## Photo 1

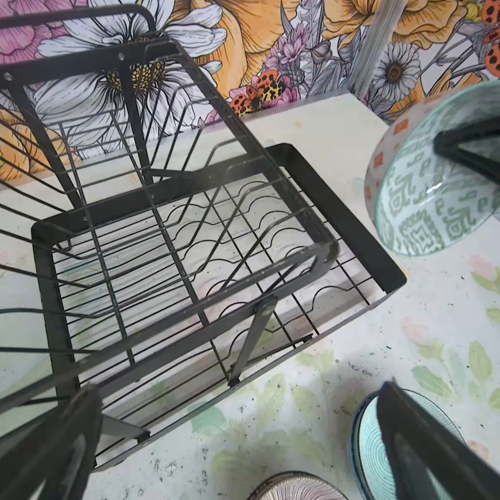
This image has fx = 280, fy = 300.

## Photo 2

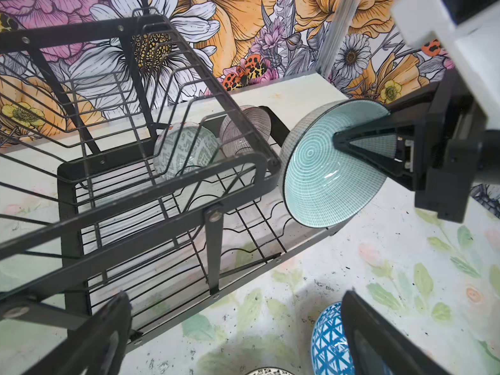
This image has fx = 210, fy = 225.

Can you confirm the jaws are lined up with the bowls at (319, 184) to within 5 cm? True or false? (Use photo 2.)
False
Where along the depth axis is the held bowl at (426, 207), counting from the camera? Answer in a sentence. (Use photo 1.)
From where the picture was taken, the held bowl at (426, 207) is about 23.1 cm away.
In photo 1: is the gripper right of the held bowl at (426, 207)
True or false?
False
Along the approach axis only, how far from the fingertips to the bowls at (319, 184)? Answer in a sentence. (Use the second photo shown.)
Along the tool axis, the bowls at (319, 184) sit beyond the tool tip by 14.4 cm.
